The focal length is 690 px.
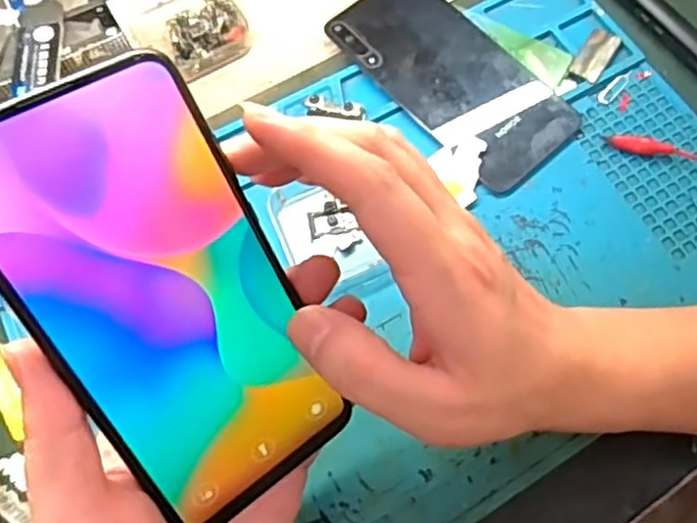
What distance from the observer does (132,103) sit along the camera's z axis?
22.0cm

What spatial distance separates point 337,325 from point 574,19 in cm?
28.3

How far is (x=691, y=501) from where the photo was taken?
0.564 metres

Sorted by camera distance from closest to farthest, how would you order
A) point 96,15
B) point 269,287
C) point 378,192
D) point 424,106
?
point 378,192, point 269,287, point 96,15, point 424,106

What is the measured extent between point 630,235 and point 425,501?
6.77 inches

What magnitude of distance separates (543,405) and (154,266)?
0.145 meters

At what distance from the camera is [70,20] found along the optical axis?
1.118 ft

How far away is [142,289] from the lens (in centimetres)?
23.4

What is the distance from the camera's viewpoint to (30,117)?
0.687ft

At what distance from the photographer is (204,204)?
0.778 ft

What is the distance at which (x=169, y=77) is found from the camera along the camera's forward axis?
8.78 inches

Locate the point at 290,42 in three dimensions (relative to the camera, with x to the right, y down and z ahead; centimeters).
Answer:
(-3.4, -13.7, 42.9)

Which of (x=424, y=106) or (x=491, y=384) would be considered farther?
(x=424, y=106)

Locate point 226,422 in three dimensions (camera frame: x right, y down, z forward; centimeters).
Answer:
(-4.1, 5.6, 25.8)

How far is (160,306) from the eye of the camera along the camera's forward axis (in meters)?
0.237

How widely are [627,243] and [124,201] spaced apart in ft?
0.823

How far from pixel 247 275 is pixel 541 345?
0.359 ft

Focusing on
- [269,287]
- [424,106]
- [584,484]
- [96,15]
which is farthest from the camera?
[424,106]

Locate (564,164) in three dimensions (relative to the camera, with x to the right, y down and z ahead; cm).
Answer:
(12.3, -5.5, 37.1)

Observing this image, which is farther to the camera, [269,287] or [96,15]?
[96,15]

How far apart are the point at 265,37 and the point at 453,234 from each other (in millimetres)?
254

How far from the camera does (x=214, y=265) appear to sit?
243mm
